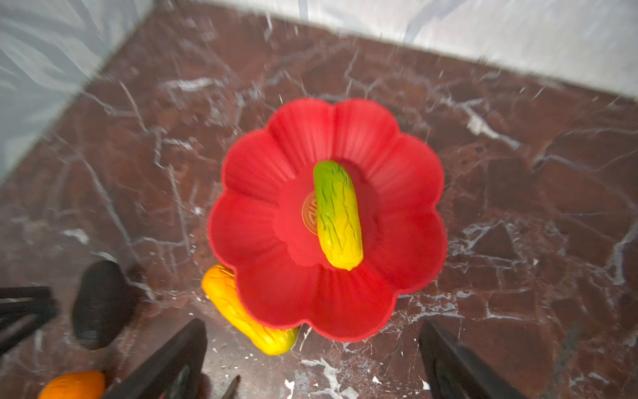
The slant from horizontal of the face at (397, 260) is 42°.
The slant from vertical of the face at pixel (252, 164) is 49°.
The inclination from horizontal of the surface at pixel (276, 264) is 40°.
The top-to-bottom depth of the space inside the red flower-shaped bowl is 0.049m.
